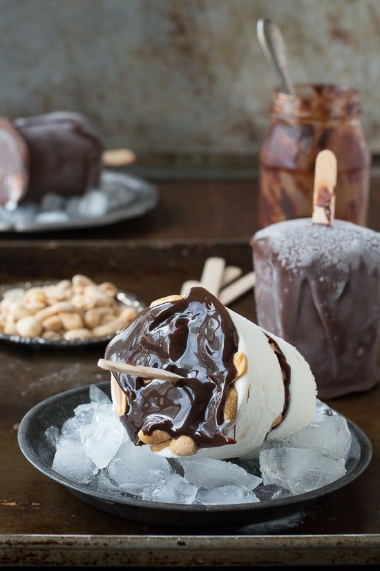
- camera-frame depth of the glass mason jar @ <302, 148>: 102.0 cm
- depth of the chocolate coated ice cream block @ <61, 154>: 118.8 cm
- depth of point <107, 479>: 67.0 cm
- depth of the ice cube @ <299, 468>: 66.8 cm
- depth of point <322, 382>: 81.9 cm
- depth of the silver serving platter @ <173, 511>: 63.2 cm
